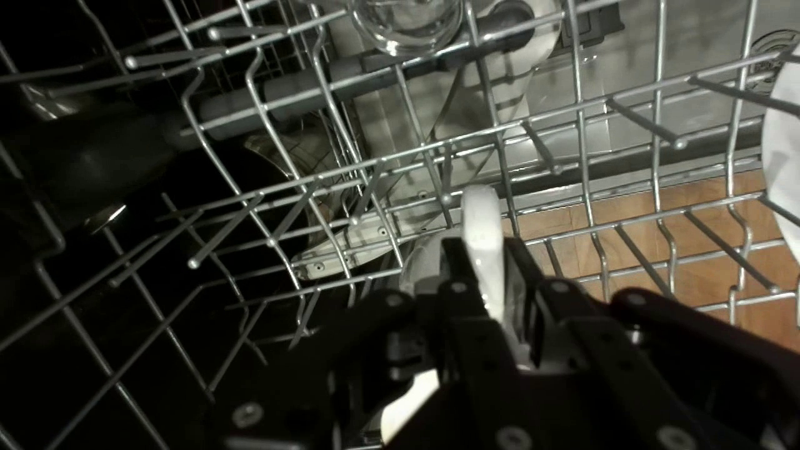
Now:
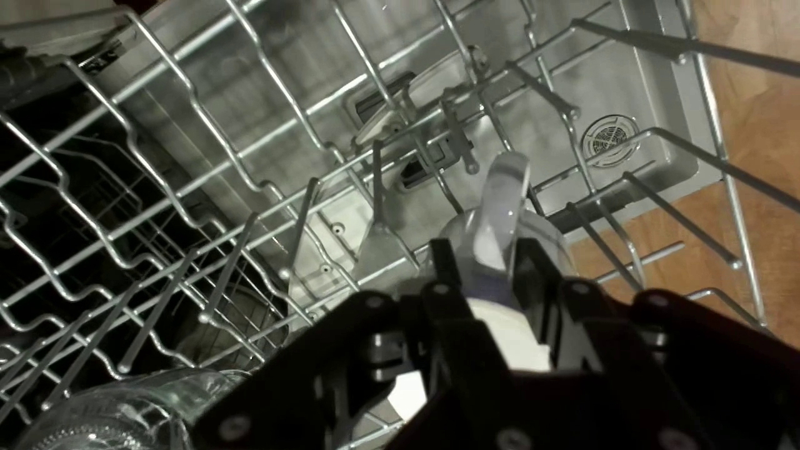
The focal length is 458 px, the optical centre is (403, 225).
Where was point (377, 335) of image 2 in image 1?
on the gripper
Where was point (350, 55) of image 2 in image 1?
out of view
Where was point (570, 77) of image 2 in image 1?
out of view
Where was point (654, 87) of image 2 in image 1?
out of view
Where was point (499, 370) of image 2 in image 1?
on the gripper
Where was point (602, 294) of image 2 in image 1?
on the gripper
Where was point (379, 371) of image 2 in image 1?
on the gripper
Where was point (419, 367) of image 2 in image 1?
on the gripper
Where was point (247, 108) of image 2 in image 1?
out of view
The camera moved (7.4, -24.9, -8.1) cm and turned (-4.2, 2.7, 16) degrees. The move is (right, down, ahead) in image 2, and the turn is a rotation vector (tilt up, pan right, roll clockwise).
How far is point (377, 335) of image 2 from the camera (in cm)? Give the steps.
Match in image 1: it moves with the camera, so can't triangulate
Depth by eye: about 11.4 cm
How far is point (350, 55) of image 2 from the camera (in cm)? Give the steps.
Match in image 1: out of view, so can't triangulate
Depth by eye: about 61.1 cm
